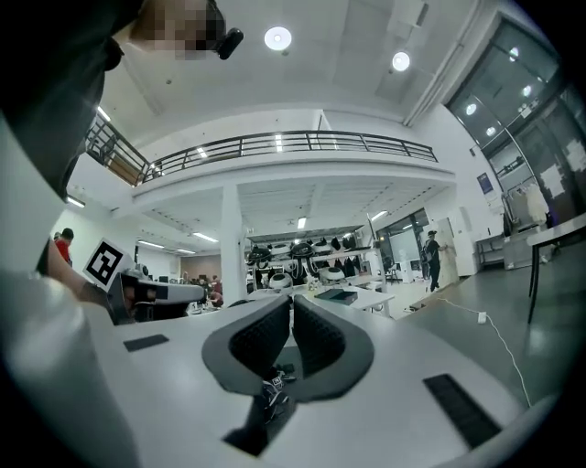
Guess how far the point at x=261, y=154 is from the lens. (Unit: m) 1.98 m.
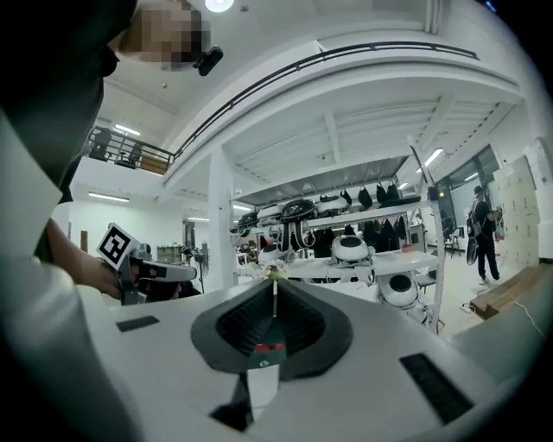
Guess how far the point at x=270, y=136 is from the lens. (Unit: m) 1.80 m.
